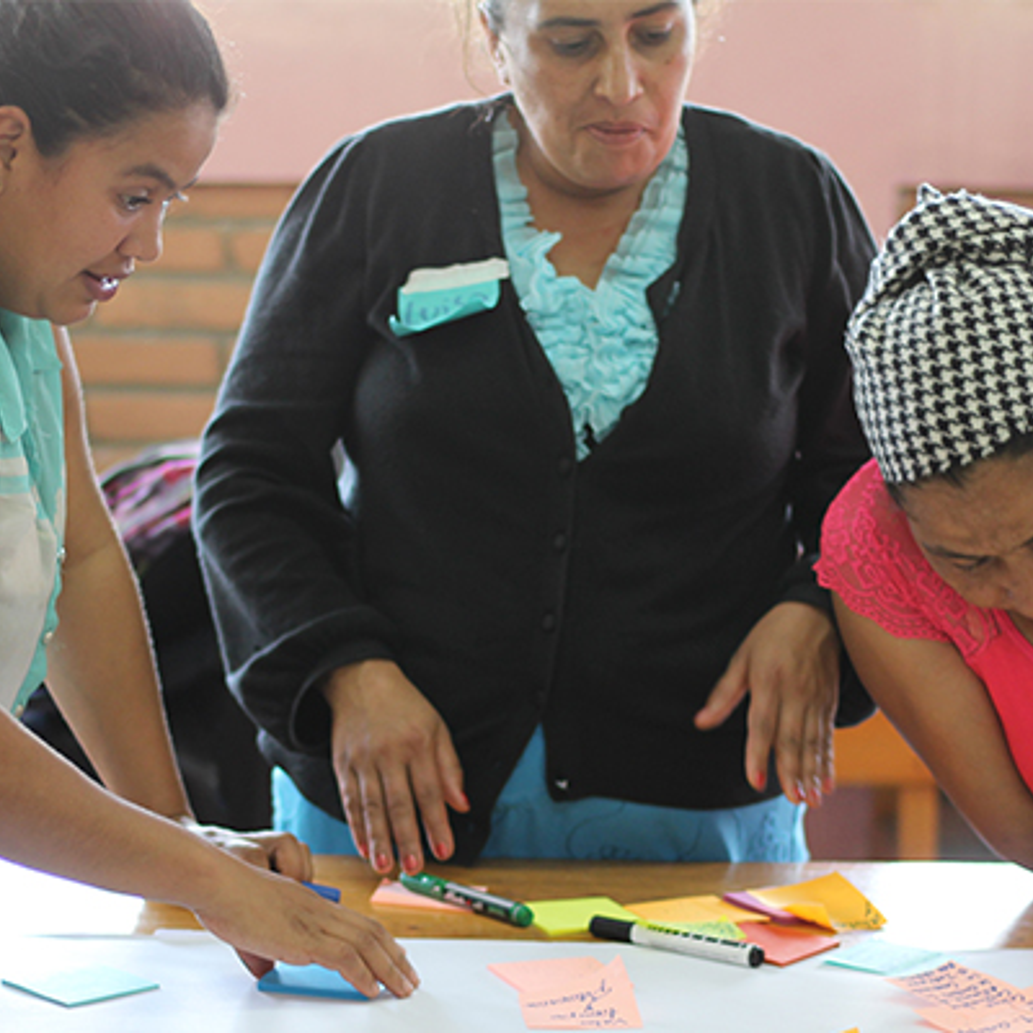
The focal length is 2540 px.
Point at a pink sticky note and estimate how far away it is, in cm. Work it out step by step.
Pixel: (961, 987)
Endpoints: (889, 980), (1023, 998)
Apparent size = √((1023 - 889)² + (998 - 980)²) = 135 px
Actual size ≈ 9.7 cm
Distance = focal length · actual size / apparent size = 2540 · 9.7 / 135 = 182.5 cm
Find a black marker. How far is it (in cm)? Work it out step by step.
Pixel: (680, 941)
Endpoints: (592, 925), (765, 959)
Apparent size = √((765 - 592)² + (959 - 925)²) = 176 px
Actual size ≈ 12.9 cm
Distance = focal length · actual size / apparent size = 2540 · 12.9 / 176 = 186.2 cm
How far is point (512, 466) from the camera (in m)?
2.06
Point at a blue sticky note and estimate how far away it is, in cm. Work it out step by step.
Pixel: (78, 985)
Endpoints: (6, 985), (156, 985)
Apparent size = 156 - 6 = 150 px
Actual size ≈ 10.6 cm
Distance = focal length · actual size / apparent size = 2540 · 10.6 / 150 = 179.5 cm
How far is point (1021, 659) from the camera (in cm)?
193.7
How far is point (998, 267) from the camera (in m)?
1.80
